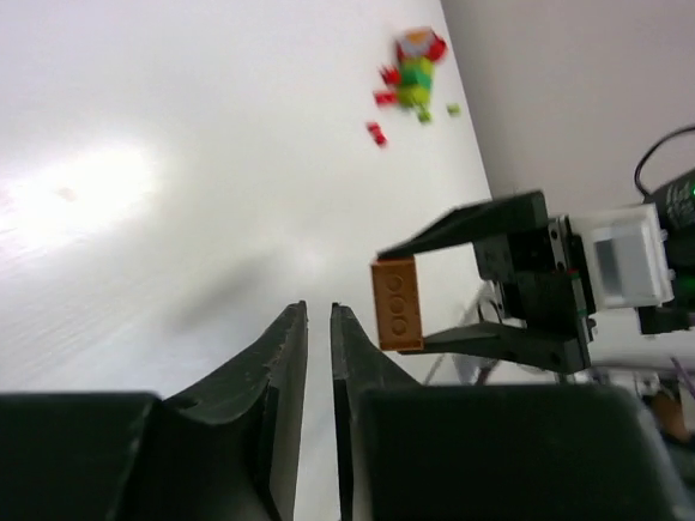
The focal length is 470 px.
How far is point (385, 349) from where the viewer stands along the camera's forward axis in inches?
13.23

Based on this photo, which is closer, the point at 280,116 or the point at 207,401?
the point at 207,401

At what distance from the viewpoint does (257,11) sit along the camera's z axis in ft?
1.475

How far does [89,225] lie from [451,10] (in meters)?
0.778

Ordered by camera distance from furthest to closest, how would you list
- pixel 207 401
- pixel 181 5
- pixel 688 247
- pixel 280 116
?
pixel 280 116 > pixel 181 5 > pixel 688 247 > pixel 207 401

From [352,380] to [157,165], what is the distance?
320mm

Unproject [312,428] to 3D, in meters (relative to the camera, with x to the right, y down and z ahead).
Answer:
(-0.035, 0.166, 0.466)

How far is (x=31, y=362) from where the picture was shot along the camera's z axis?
0.279 meters

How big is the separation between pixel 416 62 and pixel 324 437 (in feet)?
1.613

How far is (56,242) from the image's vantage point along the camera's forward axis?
29.5 centimetres

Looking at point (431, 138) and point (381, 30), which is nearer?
point (381, 30)

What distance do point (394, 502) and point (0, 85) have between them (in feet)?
1.137

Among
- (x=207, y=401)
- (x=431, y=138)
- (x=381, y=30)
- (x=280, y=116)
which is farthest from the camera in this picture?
(x=431, y=138)

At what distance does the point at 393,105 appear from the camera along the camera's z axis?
63.9 centimetres

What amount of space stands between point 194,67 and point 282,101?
0.333ft

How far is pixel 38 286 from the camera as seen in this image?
0.285 meters

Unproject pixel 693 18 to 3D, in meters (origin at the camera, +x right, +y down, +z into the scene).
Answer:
(0.505, -0.354, 0.688)

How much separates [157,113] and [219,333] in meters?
0.182

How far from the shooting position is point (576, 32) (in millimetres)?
768

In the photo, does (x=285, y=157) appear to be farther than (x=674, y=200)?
Yes

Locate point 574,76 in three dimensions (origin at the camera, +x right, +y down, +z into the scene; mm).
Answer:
(388, -315, 800)

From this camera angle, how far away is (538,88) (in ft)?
2.752

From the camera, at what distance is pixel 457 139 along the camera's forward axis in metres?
0.796
